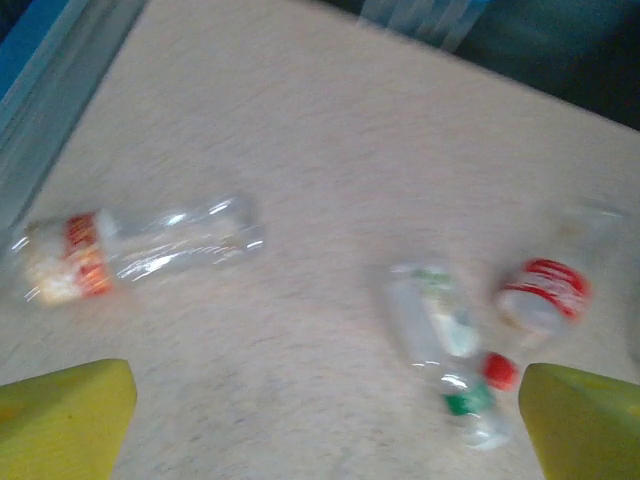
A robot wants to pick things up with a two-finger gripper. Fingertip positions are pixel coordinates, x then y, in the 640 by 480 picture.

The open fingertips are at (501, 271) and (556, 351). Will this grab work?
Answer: Yes

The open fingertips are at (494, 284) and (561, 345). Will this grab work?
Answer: Yes

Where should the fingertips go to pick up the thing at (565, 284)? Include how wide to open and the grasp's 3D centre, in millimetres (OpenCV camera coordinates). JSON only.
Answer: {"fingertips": [[505, 265], [567, 333]], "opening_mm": 85, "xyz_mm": [209, 58, 373]}

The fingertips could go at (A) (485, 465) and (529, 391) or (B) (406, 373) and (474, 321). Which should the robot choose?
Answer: B

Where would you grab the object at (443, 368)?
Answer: [[412, 388], [475, 323]]

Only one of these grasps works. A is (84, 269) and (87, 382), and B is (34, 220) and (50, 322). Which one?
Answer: B

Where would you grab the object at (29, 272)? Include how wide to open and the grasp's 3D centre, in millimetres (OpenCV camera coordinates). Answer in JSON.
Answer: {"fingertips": [[14, 274], [132, 251]], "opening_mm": 79, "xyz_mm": [-183, 17, 289]}

